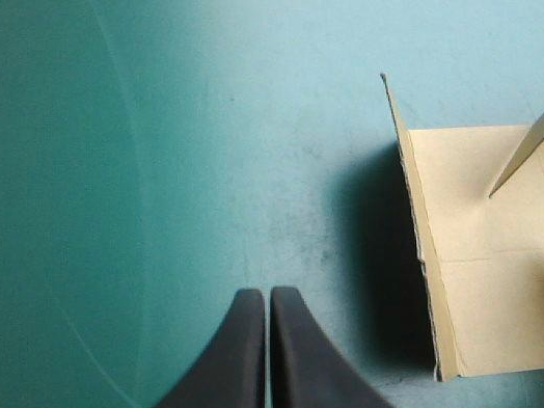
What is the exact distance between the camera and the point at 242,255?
354 millimetres

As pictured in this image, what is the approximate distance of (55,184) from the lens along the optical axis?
35.9 cm

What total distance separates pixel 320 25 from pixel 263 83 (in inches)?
2.92

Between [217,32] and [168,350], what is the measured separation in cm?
24.6

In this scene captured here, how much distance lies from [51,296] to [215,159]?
14.3 centimetres

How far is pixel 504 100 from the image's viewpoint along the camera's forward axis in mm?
415

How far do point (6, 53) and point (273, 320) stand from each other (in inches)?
14.78

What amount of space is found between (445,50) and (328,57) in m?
0.099

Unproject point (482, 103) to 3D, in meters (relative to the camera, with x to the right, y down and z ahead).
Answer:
(0.167, -0.080, 0.412)

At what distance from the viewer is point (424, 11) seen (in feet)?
1.431

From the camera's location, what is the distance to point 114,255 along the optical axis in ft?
1.137

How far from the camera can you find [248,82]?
1.309 feet

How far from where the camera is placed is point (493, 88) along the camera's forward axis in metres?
0.417

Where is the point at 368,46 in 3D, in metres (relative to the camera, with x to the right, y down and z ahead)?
(0.079, -0.130, 0.420)

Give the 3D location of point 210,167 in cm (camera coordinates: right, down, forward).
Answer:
(-4.5, -2.7, 37.3)

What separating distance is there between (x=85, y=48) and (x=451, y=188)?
298mm

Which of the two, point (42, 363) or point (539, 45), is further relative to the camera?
point (539, 45)

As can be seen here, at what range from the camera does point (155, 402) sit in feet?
1.053

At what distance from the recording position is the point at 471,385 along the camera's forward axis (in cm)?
34.2
